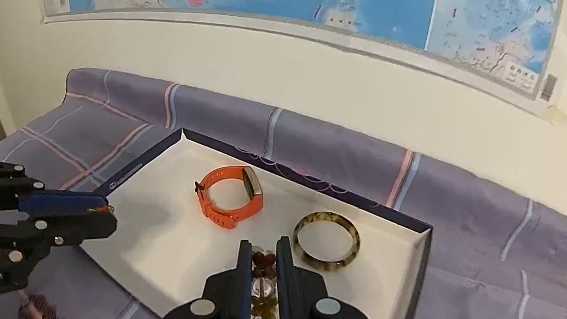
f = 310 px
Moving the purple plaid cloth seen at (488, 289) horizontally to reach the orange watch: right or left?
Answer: Left.
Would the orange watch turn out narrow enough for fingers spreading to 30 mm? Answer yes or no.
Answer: No.
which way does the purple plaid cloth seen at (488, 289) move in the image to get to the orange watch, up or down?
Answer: Up.
